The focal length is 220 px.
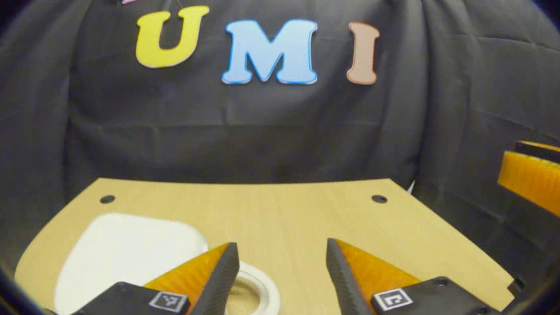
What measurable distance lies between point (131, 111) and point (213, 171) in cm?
50.4

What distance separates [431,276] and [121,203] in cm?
86.8

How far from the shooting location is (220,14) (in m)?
0.70

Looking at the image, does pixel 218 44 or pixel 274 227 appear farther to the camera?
pixel 218 44

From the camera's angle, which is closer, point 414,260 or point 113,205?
point 414,260

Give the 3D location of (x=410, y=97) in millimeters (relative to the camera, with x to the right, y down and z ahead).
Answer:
(565, -295, 764)

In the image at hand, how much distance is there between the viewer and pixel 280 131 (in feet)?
2.85

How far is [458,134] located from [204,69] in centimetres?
108.8

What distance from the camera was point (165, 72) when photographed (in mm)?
752

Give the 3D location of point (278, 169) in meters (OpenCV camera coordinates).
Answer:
(-0.009, 0.057, 0.908)

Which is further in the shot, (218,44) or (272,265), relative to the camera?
(218,44)

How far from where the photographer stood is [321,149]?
0.90m

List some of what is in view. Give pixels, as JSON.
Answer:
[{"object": "worktop", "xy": [281, 216]}]

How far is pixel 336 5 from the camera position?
727 mm

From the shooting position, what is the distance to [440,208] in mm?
671

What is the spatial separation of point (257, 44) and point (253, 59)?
0.08m

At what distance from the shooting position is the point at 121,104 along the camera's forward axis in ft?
2.49

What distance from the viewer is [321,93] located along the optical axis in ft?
2.77
